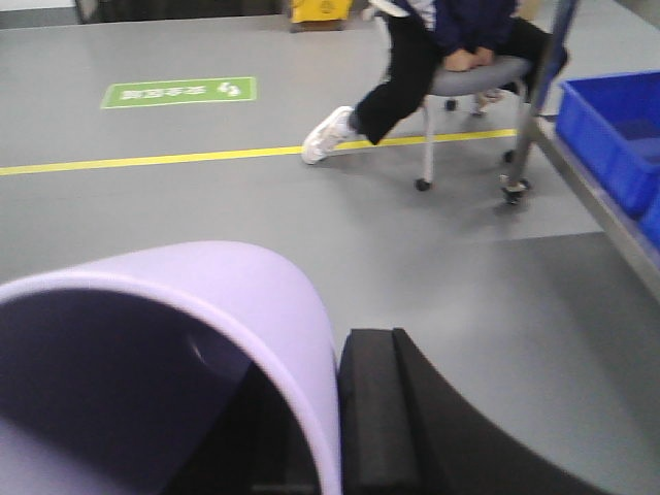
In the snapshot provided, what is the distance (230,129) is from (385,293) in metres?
1.223

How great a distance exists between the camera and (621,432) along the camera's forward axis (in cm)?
126.2

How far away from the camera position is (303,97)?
2625mm

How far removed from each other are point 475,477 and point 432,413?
1.7 cm

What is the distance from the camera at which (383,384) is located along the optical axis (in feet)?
0.308

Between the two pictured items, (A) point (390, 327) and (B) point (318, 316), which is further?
(A) point (390, 327)

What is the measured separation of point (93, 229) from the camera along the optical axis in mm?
1888

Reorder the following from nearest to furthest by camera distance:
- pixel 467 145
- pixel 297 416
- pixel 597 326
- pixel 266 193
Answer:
1. pixel 297 416
2. pixel 597 326
3. pixel 266 193
4. pixel 467 145

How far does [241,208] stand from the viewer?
196.4 cm

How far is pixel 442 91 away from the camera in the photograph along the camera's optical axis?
173.8 cm

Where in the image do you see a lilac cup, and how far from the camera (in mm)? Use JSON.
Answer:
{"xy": [186, 340], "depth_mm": 159}

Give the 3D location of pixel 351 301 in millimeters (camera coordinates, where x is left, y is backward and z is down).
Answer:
(-71, -1595, 229)

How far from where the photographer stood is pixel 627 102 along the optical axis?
1.551 m

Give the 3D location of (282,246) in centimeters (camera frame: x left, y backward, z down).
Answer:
(16.4, -179.4, 6.5)

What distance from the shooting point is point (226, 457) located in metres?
0.083

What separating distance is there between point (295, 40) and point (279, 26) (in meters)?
0.260

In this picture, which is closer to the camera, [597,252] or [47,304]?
[47,304]

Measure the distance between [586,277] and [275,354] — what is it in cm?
176.9
